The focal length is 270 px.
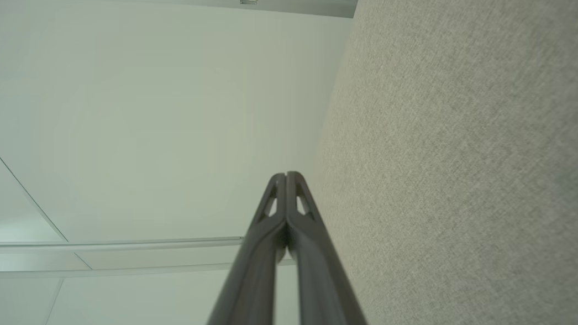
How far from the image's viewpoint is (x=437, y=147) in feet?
0.620

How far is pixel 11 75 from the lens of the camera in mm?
611

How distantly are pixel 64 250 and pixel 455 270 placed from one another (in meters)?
1.318

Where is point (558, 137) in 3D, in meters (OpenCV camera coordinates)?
(0.117, -0.011, 0.118)

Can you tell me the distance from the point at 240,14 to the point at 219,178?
0.548 meters

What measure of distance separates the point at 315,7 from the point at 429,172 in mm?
560

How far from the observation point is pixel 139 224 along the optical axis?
1.057m

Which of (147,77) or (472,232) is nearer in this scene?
(472,232)

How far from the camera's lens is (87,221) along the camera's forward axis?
1.005 metres

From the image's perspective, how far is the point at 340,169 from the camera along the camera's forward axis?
36.9 centimetres

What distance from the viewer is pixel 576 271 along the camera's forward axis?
11.2cm

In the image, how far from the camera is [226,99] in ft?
2.507

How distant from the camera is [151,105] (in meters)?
0.745

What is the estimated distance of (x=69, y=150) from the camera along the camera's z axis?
2.555ft

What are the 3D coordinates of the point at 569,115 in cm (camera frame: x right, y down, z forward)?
(11.8, -2.0, 11.4)

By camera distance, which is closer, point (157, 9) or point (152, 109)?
point (157, 9)

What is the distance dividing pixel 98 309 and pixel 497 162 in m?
1.321

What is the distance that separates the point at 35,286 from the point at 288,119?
1198 mm

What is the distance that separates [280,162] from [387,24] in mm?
712

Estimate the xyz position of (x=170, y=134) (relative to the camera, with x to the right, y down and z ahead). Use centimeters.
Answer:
(-36.3, -8.7, 81.2)

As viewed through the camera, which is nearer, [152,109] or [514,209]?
[514,209]

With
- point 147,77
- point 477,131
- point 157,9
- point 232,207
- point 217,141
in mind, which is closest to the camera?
point 477,131

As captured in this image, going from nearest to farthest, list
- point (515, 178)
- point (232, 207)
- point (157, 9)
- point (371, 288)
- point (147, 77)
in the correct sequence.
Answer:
1. point (515, 178)
2. point (371, 288)
3. point (157, 9)
4. point (147, 77)
5. point (232, 207)
